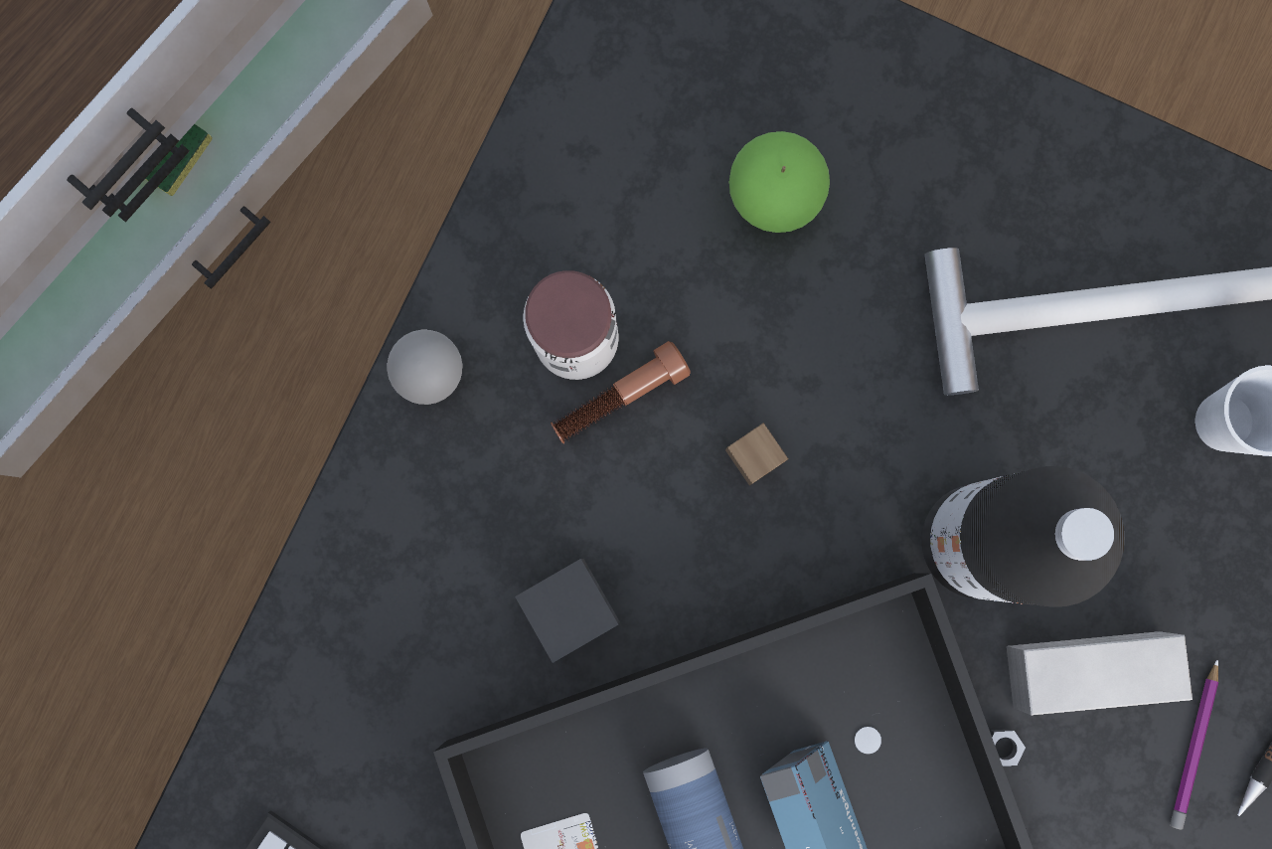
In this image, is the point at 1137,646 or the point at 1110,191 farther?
the point at 1110,191

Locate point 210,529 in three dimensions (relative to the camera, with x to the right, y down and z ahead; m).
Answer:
(-0.532, 0.131, 2.014)

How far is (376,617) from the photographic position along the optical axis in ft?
4.063

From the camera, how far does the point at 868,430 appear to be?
1247 millimetres

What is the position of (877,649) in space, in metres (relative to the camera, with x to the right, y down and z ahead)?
(0.184, 0.172, 1.230)

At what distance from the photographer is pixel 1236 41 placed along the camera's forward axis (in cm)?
205.4

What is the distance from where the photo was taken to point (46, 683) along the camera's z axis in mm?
1999

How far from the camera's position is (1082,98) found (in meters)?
1.268

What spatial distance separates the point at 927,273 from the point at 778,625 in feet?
0.969

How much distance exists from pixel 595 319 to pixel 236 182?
0.830m

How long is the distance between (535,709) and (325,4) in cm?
104.9

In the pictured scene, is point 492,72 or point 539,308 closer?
point 539,308

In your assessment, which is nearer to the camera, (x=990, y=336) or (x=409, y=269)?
(x=990, y=336)

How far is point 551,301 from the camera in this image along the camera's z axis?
112.8 cm

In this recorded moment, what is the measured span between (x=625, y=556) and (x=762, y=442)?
13.8 cm

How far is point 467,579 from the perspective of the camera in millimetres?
1240

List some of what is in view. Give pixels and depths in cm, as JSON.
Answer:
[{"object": "nut", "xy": [1016, 746], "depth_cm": 121.5}, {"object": "coin", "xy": [868, 740], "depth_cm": 122.2}]

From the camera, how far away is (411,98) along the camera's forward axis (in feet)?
6.752
